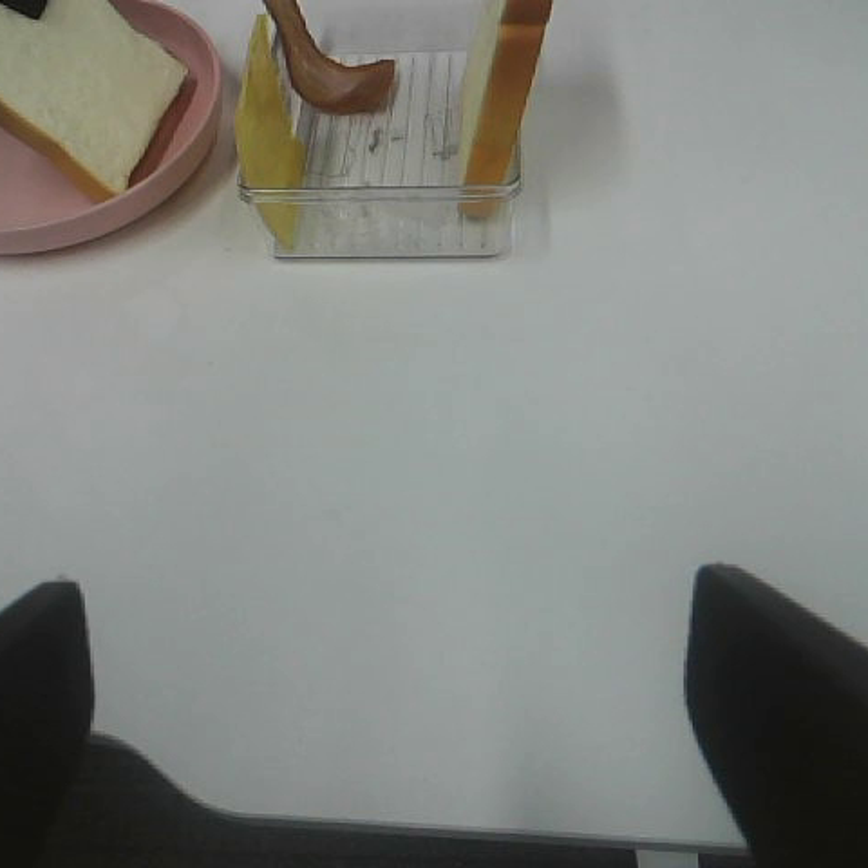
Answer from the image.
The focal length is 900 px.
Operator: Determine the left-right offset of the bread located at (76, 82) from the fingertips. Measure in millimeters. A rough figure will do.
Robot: 149 left
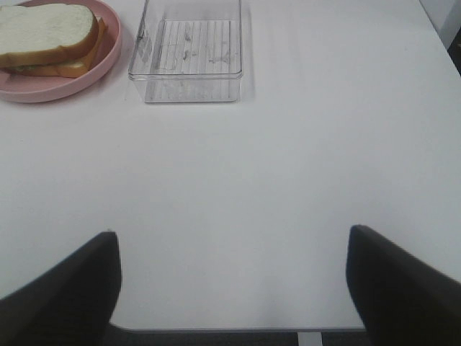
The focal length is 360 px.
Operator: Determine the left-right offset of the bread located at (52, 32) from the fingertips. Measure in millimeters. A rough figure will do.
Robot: 217 left
